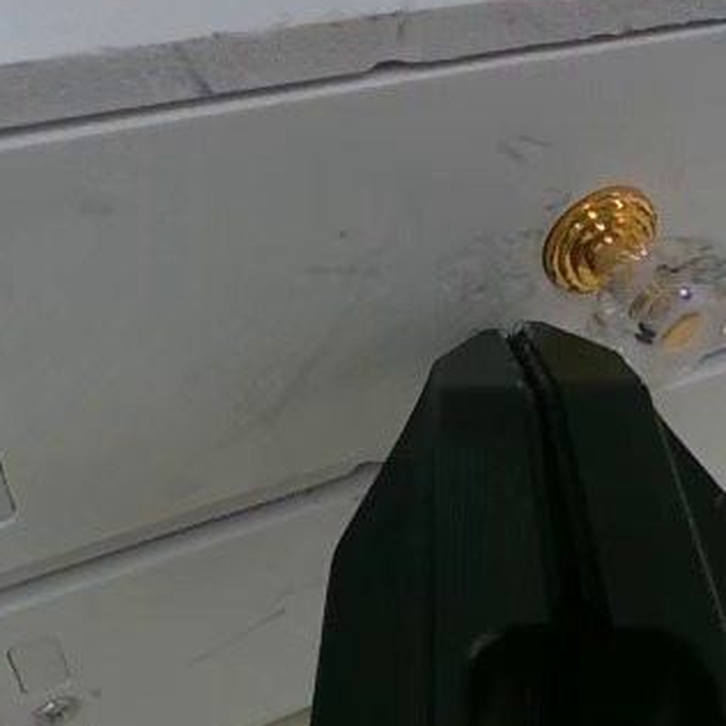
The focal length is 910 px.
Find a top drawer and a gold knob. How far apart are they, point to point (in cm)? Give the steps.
Top drawer: at (194, 304), depth ≈ 7.8 cm
Gold knob: at (607, 228), depth ≈ 9.2 cm
Difference in the image plane ≈ 3.9 cm
Depth difference = 9.2 − 7.8 = 1.4 cm
Straight-line distance = √(difference in the image plane² + depth difference²) = √(3.9² + 1.4²) = 4.1 cm
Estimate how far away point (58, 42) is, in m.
0.063
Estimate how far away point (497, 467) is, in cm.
7.2
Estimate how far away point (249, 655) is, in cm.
11.6
